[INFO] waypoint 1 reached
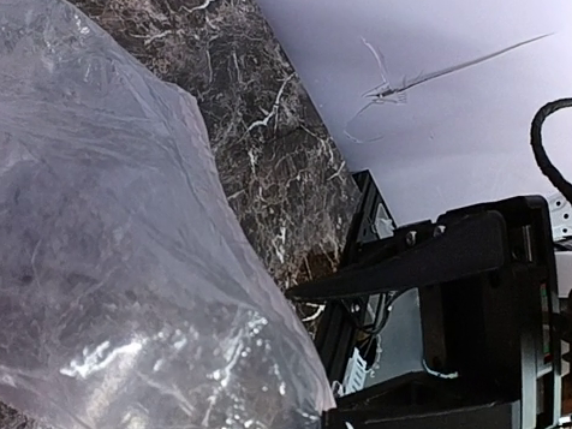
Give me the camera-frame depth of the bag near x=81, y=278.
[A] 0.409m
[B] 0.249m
[B]
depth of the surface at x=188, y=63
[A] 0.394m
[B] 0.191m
[A]
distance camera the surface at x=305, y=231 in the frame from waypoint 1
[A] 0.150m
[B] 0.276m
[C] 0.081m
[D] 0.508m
[D]
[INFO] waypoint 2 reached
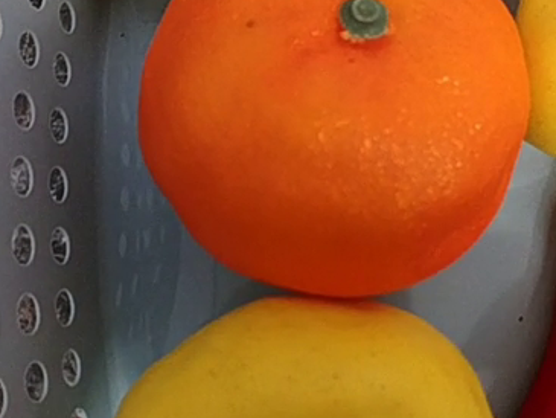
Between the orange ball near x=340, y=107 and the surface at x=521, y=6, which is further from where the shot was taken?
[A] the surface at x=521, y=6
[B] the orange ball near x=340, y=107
[A]
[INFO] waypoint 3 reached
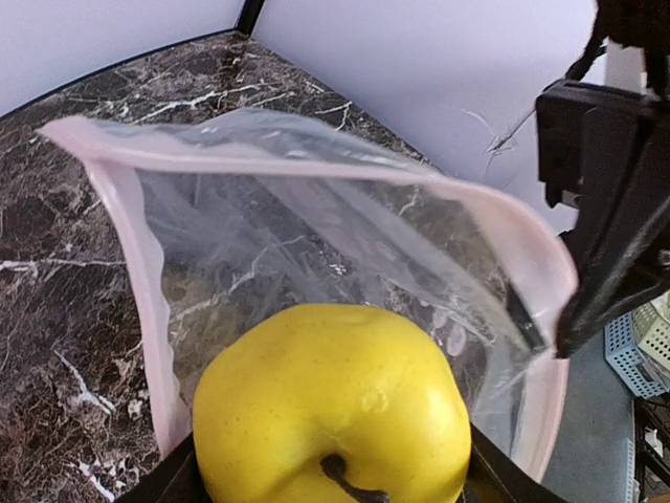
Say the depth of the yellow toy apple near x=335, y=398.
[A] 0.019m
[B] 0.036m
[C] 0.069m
[C]
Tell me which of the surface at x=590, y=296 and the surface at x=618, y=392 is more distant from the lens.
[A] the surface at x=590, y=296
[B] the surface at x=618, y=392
[B]
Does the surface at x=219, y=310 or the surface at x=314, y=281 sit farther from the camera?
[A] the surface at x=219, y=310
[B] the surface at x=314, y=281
[B]
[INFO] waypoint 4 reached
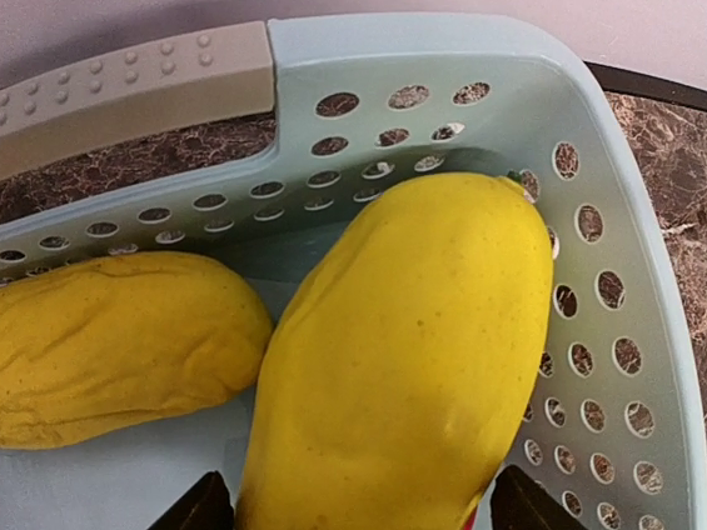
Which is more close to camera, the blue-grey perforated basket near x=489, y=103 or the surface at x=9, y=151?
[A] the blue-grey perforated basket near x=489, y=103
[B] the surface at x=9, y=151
[B]
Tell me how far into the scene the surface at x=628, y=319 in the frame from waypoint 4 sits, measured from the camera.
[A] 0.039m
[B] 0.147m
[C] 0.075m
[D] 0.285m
[C]
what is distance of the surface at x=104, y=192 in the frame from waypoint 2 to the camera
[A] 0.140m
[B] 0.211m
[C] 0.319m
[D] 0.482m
[A]
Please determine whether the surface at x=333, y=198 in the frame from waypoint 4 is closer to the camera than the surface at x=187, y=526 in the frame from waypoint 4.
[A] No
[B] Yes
[A]
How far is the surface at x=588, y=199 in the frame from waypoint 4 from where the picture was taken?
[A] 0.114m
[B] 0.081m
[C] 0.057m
[B]
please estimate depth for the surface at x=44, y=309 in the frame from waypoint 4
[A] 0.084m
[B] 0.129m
[A]
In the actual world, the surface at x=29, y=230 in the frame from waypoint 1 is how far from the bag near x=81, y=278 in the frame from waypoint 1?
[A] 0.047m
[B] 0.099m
[A]
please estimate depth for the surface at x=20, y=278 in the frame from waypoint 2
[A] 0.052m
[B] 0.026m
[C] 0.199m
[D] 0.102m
[D]
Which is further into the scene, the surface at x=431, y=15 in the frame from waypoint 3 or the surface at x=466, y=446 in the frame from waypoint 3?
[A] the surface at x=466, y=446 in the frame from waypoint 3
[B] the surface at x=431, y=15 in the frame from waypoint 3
[B]
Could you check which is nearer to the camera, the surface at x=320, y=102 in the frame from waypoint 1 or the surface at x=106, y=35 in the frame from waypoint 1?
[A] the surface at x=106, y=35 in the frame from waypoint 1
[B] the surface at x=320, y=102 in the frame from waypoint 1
[A]
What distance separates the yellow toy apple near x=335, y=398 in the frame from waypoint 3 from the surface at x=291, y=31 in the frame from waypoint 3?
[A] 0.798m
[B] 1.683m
[A]
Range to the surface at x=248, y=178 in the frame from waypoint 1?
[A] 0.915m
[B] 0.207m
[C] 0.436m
[C]
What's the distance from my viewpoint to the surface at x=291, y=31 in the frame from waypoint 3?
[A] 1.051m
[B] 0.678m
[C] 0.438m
[B]
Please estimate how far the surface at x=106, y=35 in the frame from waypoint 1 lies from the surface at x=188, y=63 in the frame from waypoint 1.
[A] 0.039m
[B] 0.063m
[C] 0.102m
[C]
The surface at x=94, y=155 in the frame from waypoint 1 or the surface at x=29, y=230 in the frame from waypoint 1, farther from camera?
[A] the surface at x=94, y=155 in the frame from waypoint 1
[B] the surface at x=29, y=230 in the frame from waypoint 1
[A]
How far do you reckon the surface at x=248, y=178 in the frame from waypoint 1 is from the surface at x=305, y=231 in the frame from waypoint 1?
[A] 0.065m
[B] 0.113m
[B]
